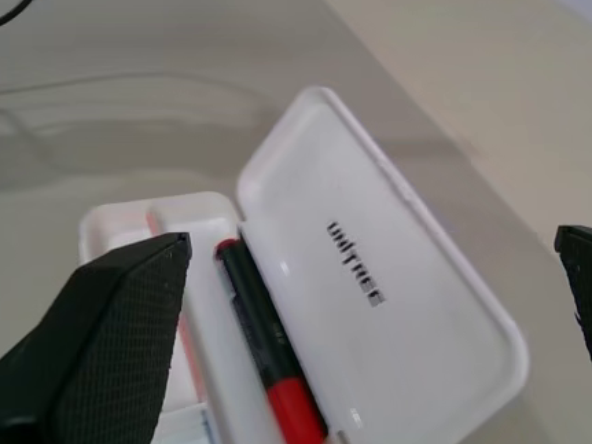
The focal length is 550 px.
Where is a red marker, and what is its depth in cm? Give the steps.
Pixel: (269, 355)
Endpoints: (253, 355), (288, 341)
Span in the image = sqrt((288 - 253)^2 + (355 - 341)^2) = 38 px
Real span: about 1.8 cm
Depth = focal length * real span / span in the image = 550 * 1.8 / 38 = 26.1 cm
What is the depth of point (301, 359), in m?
0.26
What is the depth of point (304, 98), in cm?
31.0
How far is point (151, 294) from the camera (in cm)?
8.2
